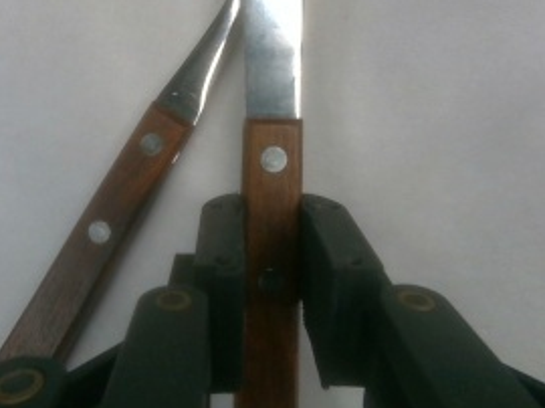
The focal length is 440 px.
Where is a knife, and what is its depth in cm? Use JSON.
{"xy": [275, 23], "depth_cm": 9.1}
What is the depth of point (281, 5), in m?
0.09
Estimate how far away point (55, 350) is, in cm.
11.6
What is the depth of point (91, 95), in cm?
12.6
